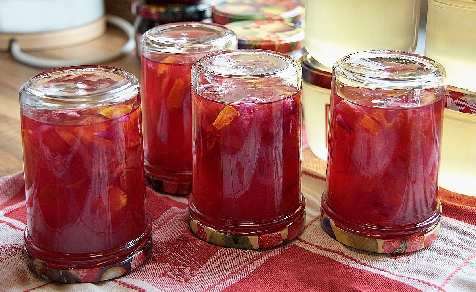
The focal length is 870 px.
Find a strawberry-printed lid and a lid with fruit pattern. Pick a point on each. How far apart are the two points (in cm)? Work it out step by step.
Strawberry-printed lid: at (91, 270), depth ~ 49.7 cm
Lid with fruit pattern: at (268, 35), depth ~ 67.1 cm
Offset in the image plane ~ 19.0 cm
Depth offset = 67.1 - 49.7 = 17.4 cm
Total distance = sqrt(offset in the image plane**2 + depth offset**2) = sqrt(19.0**2 + 17.4**2) = 25.8 cm
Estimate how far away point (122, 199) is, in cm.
50.2
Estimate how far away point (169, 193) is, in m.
0.608
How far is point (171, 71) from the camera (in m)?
0.576
